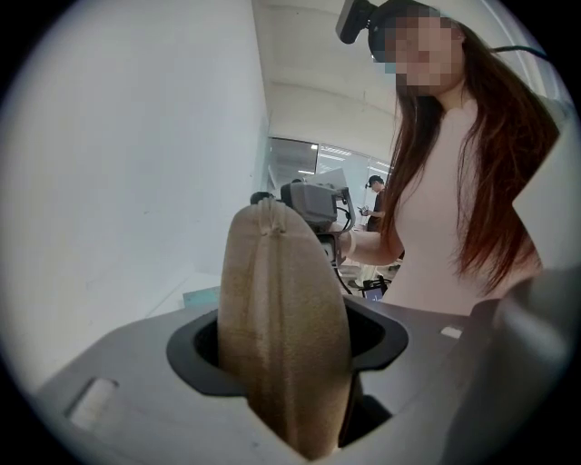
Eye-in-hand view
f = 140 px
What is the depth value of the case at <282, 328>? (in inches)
Seen from the camera, the case at <282, 328> lies at a depth of 2.3 in.
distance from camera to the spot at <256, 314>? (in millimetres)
The spot at <256, 314> is at a depth of 62 mm.
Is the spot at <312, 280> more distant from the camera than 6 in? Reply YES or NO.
NO
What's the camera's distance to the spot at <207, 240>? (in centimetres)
The spot at <207, 240> lies at roughly 74.6 cm from the camera.
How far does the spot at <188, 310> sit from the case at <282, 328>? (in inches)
The 3D distance between the case at <282, 328> and the spot at <188, 310> comes to 2.5 in.
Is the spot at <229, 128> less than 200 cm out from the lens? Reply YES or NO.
YES
